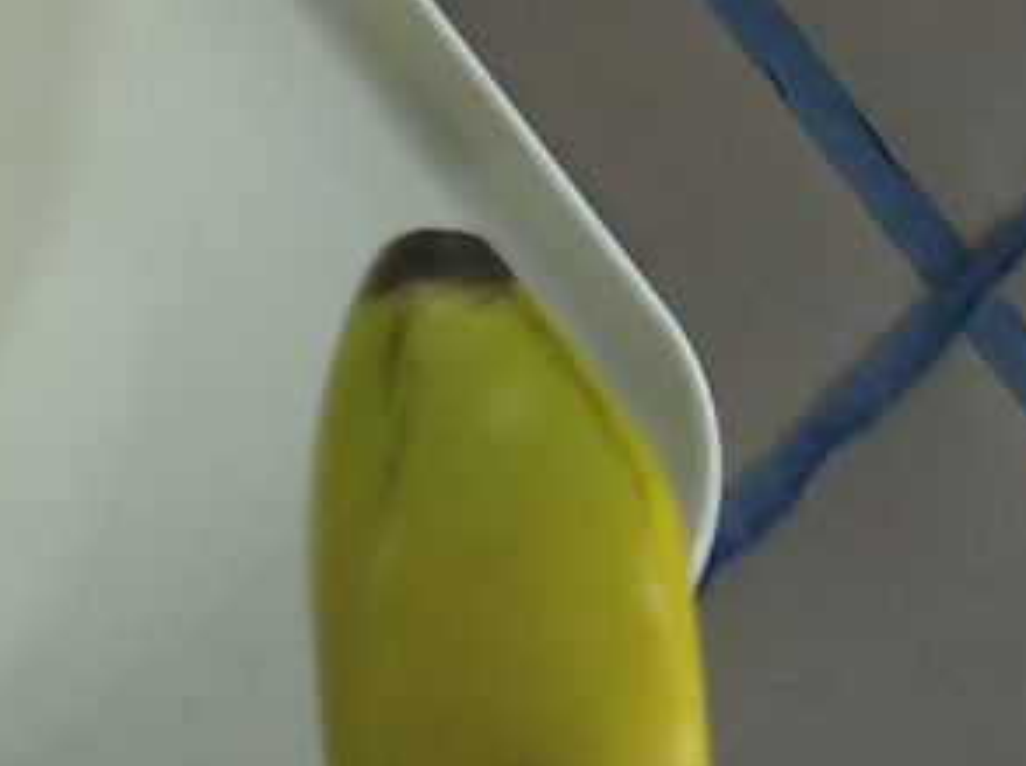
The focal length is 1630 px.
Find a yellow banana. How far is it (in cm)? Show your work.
Pixel: (502, 592)
Endpoints: (315, 636), (692, 607)
Size in pixels = √((692 - 315)² + (636 - 607)²) = 378 px
True size ≈ 2.7 cm
Distance = focal length × true size / size in pixels = 1630 × 2.7 / 378 = 11.6 cm
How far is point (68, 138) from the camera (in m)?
0.237
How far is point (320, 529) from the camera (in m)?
0.119
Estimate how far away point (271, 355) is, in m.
0.241
